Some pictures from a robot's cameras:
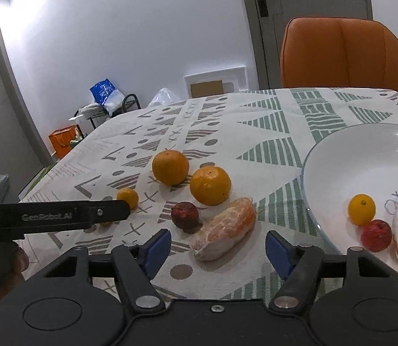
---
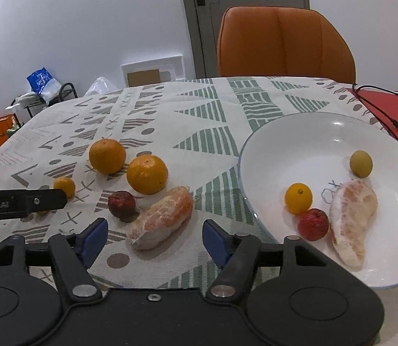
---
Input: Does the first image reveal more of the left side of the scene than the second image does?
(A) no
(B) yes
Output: (B) yes
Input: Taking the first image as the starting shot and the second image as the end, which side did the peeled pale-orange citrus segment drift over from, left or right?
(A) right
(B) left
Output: (A) right
